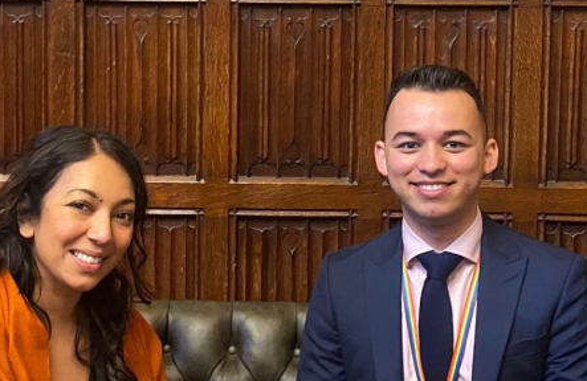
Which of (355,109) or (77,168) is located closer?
(77,168)

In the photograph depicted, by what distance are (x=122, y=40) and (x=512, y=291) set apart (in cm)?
145

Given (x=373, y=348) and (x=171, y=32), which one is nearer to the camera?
(x=373, y=348)

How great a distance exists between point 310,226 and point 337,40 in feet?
1.89

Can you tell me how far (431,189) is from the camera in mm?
2271

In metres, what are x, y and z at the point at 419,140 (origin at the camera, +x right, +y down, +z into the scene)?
(0.28, -0.11, 2.30)

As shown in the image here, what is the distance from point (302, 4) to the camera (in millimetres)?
3118

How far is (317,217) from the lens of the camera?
3.17m

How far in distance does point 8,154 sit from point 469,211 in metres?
1.49

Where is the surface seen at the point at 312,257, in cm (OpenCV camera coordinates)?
(6, 21, 318)

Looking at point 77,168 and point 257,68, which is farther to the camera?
point 257,68

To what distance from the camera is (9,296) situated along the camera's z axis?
2143 millimetres

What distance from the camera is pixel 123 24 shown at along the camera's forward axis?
3111mm

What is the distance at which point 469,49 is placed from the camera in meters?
3.14

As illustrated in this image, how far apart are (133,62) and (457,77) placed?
115cm

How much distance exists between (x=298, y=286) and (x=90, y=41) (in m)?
0.99

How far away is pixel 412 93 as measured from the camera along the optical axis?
2.33 meters

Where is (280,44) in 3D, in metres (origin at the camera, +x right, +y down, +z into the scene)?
(-0.04, -0.45, 3.14)

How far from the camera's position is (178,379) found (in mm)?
2774

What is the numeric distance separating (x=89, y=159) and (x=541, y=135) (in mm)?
1530

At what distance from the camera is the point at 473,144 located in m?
2.32
